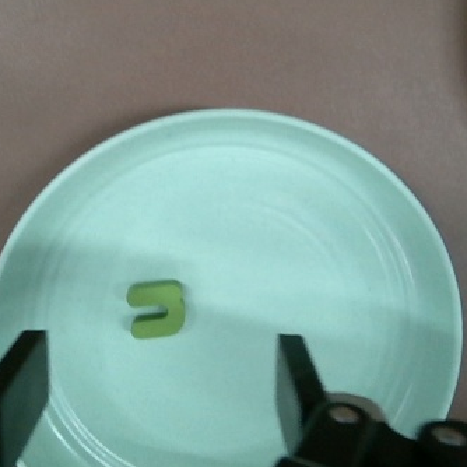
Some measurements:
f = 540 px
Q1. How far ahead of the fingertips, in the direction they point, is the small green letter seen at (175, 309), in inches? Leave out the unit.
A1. 2.7

